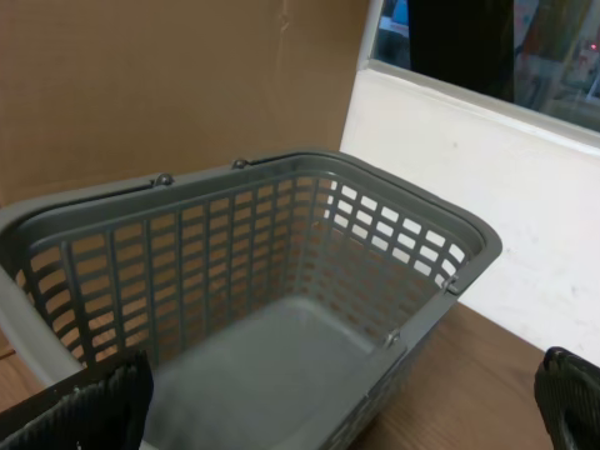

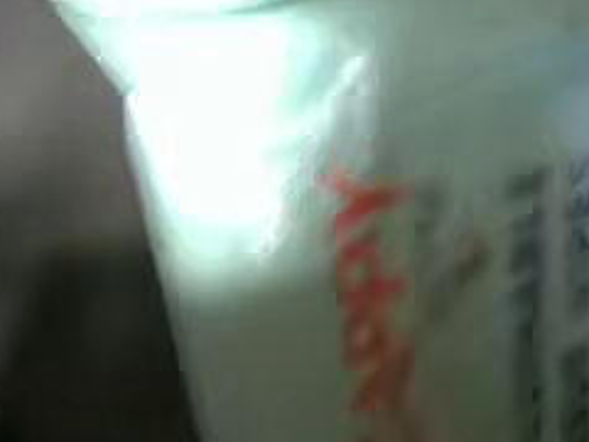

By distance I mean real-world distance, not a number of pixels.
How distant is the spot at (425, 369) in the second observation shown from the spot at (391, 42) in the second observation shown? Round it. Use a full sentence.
A straight line from the spot at (391, 42) in the second observation shown to the spot at (425, 369) in the second observation shown would be 0.03 m long.

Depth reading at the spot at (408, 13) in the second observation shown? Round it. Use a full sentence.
The image puts the spot at (408, 13) in the second observation shown at a depth of 0.07 m.

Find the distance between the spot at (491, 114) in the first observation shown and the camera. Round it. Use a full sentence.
The scene depth at the spot at (491, 114) in the first observation shown is 0.66 m.

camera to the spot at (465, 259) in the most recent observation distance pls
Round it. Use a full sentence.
The spot at (465, 259) in the most recent observation sits 0.07 m from the camera.

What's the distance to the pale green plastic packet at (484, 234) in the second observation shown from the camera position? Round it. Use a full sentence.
The depth of the pale green plastic packet at (484, 234) in the second observation shown is 0.07 m.

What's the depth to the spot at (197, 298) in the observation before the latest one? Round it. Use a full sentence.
From the lens, the spot at (197, 298) in the observation before the latest one is about 0.52 m away.

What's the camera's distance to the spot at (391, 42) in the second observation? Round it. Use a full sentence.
The distance between the lens and the spot at (391, 42) in the second observation is 0.07 m.

